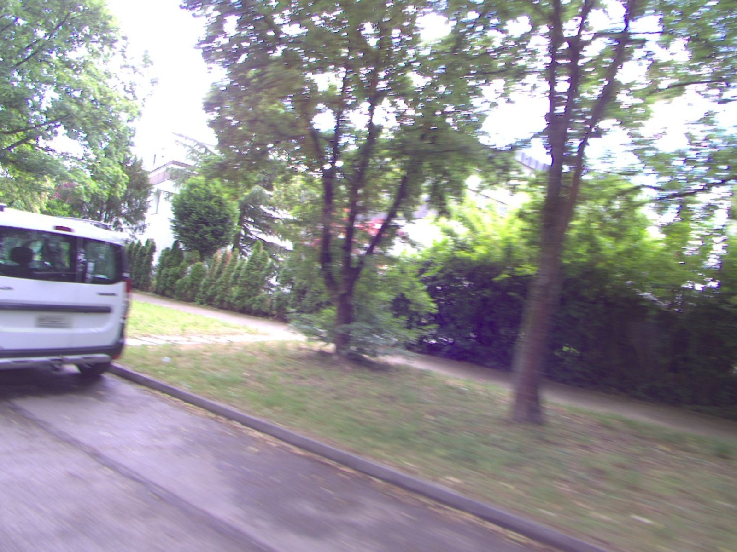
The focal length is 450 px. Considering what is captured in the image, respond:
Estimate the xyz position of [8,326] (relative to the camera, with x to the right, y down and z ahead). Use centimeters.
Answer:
(-339, 46, 442)

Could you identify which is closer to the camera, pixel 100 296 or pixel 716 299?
pixel 100 296

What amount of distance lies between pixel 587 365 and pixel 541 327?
5.78 metres

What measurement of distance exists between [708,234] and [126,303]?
31.5 feet

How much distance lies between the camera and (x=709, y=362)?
8.22 metres

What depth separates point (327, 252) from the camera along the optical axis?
8.05 meters

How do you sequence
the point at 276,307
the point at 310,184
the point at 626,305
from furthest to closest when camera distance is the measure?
the point at 276,307 → the point at 310,184 → the point at 626,305

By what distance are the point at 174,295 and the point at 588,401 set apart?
1412 cm

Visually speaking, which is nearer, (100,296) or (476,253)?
(100,296)

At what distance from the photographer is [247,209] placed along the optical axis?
22536 mm

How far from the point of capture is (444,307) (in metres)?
11.9

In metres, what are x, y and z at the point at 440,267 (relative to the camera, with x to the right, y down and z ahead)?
(1.74, -0.21, 10.83)

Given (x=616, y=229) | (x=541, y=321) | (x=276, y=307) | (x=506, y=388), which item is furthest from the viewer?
(x=276, y=307)

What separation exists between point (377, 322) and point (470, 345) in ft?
12.2

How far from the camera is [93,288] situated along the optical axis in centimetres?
503

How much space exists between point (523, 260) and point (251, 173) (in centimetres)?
608

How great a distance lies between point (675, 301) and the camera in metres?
8.40

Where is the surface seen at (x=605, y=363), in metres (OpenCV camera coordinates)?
(5.06, 1.80, 9.47)

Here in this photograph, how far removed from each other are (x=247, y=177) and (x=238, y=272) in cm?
642

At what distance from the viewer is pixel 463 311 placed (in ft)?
35.2

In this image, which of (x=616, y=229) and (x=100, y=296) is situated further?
(x=616, y=229)

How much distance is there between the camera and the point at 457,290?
11.0 meters

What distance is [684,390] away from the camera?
339 inches
